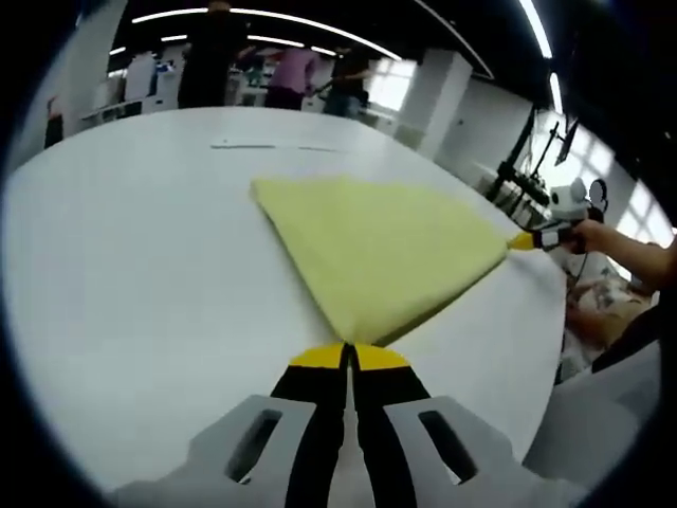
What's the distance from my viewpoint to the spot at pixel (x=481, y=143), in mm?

It's roughly 3651 mm from the lens.

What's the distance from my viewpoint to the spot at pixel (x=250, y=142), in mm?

It's roughly 387 mm from the lens.

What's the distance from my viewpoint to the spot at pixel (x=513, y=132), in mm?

It's roughly 3046 mm from the lens.

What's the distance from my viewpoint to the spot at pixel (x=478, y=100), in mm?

It's roughly 3370 mm from the lens.

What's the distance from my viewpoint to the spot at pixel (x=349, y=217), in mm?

It's roughly 244 mm from the lens.

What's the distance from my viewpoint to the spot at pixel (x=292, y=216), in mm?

It's roughly 217 mm from the lens.

